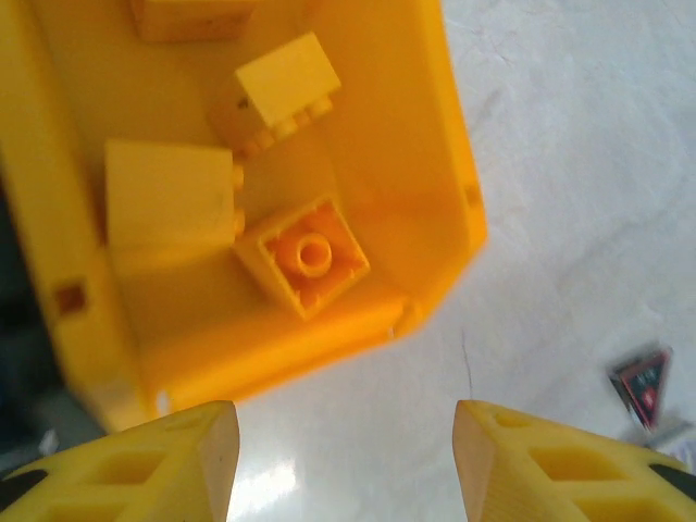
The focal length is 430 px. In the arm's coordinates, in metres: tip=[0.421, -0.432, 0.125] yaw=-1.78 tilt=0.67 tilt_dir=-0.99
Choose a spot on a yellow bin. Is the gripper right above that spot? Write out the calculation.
Yellow bin: pixel (462, 163)
Going straight down, the gripper lands at: (261, 368)
Gap right in the picture ≈ 0.053 m
Gap up in the picture ≈ 0.067 m
Picture right, in the arm's axes = (cos(yaw), sin(yaw)) = (cos(-1.78), sin(-1.78)) = (-0.208, -0.978)
Picture up, in the arm's axes = (-sin(yaw), cos(yaw)) = (0.978, -0.208)
Move = gap right · picture right + gap up · picture up = 0.053 · (-0.208, -0.978) + 0.067 · (0.978, -0.208) = (0.055, -0.066) m
Goal = tip + move = (0.421, -0.432) + (0.055, -0.066) = (0.476, -0.498) m
Length of the move = √(0.055² + (-0.066)²) = 0.086 m
Lined up (within 0.02 m)? 0.086 ≥ 0.02, so no
